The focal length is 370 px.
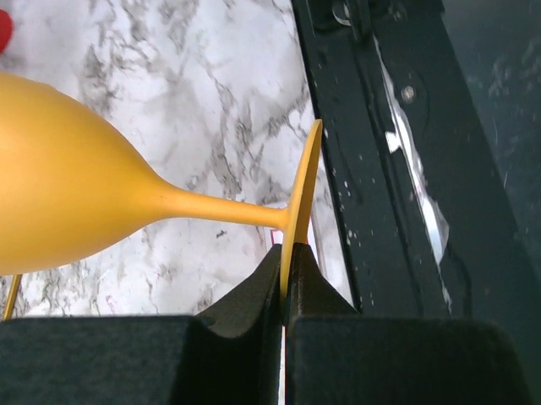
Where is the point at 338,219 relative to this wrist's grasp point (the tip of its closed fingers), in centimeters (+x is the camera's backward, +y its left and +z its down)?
(-13.3, -4.6, -0.7)

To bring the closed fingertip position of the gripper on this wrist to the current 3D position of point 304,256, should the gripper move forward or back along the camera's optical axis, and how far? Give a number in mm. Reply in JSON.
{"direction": "back", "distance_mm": 24}

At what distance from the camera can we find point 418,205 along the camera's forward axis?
0.267 m

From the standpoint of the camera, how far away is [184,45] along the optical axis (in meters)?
0.362

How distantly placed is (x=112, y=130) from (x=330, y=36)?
0.808ft

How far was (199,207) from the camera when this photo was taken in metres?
0.136

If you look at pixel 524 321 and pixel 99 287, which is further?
pixel 99 287

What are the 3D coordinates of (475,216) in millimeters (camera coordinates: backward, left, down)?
(-254, -151, 10)

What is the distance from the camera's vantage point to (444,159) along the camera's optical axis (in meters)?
0.270

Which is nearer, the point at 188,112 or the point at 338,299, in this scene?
the point at 338,299

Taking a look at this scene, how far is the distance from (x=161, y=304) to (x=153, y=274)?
0.082 ft

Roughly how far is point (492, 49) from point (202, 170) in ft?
0.859

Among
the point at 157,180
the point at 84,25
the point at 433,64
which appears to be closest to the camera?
the point at 157,180

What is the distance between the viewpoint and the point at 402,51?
11.88 inches

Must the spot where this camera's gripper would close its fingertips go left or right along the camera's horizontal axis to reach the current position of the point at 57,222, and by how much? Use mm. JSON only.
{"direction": "left", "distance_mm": 76}

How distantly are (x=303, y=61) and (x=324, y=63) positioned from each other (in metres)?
0.019

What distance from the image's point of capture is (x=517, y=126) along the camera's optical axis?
0.864 ft

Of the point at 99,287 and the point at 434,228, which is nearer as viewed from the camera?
the point at 434,228

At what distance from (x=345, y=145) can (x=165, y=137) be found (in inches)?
6.33

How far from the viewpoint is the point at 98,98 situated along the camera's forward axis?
1.209ft

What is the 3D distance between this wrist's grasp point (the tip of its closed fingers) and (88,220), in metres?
0.073

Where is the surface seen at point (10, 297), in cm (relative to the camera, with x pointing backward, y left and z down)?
(-32.8, 21.8, 8.0)

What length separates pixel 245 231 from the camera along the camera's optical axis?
0.297m

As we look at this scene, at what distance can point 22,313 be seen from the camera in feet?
1.067

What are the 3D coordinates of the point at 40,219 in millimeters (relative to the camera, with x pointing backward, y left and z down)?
(-123, 73, 6)

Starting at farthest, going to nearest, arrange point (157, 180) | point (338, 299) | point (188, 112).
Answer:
point (188, 112) → point (157, 180) → point (338, 299)

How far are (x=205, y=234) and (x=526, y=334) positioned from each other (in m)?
0.245
